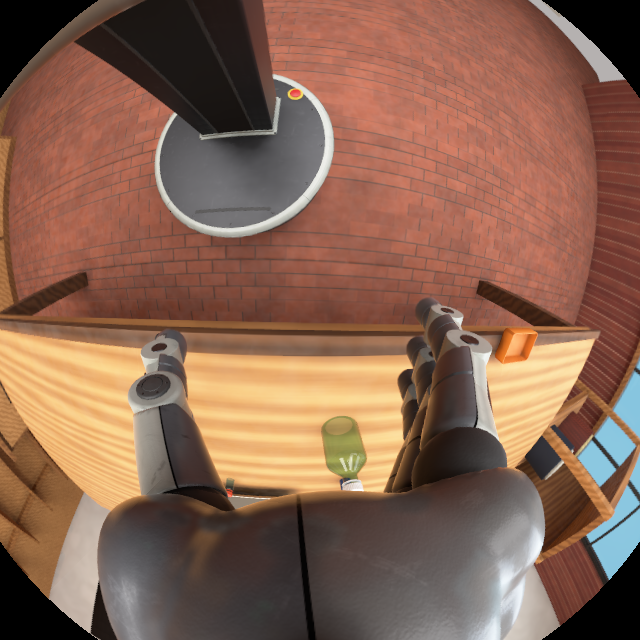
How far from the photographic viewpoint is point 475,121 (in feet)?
2.343

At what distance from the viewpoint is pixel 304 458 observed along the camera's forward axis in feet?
1.347

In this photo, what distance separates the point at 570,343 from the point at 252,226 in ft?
3.401

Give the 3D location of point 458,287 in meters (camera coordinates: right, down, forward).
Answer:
(0.735, -0.172, 1.088)

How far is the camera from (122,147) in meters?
0.613

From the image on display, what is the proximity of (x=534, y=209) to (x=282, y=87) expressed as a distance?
1.549 meters

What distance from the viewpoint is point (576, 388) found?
128.1 centimetres

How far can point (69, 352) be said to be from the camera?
26.6cm

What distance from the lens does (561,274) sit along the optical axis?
44.72 inches

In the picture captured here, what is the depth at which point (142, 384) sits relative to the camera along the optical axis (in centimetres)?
8.2

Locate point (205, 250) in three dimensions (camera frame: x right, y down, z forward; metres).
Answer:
(-0.493, -0.299, 0.897)

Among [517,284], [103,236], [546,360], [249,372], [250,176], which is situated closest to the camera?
[249,372]

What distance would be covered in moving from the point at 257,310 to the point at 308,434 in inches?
29.37

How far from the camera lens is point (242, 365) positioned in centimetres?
30.8

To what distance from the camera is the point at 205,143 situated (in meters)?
0.517

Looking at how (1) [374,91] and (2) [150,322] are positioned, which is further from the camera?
(1) [374,91]

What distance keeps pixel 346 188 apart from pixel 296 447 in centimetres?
91.9

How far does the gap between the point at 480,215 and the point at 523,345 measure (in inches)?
37.12

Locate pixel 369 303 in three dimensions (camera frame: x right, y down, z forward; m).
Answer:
(0.231, -0.077, 1.075)

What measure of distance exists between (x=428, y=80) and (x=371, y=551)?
1445mm

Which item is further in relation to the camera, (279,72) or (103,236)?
(103,236)

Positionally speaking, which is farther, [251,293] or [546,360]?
[251,293]

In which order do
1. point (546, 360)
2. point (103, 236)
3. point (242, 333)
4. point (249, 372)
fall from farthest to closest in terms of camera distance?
point (103, 236) → point (546, 360) → point (249, 372) → point (242, 333)
